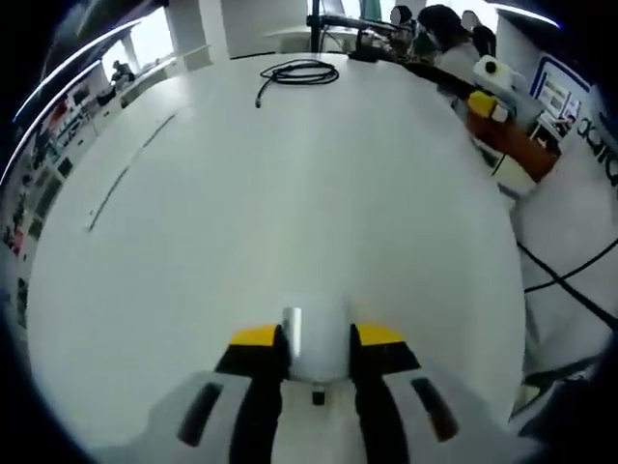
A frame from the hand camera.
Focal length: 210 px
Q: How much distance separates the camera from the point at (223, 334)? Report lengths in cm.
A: 12.2 cm
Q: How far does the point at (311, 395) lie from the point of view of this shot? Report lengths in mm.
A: 99 mm
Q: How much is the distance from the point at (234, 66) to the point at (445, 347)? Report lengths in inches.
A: 31.6 in
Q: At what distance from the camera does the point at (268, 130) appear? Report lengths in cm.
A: 23.4 cm
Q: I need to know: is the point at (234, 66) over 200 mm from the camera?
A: yes
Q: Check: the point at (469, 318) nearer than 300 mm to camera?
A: yes
